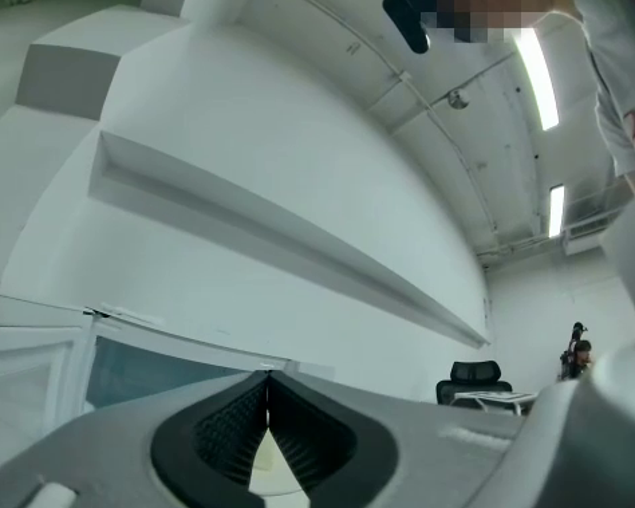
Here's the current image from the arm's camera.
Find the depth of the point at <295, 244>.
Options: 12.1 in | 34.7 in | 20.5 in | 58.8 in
34.7 in
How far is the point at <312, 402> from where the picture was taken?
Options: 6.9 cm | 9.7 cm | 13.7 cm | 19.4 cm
6.9 cm
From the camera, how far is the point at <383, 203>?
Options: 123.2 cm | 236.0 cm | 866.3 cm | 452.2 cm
123.2 cm
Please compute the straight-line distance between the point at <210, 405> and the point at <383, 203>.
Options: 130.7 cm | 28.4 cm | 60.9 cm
130.7 cm
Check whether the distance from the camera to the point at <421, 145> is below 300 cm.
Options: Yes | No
Yes
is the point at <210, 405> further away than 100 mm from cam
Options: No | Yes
No
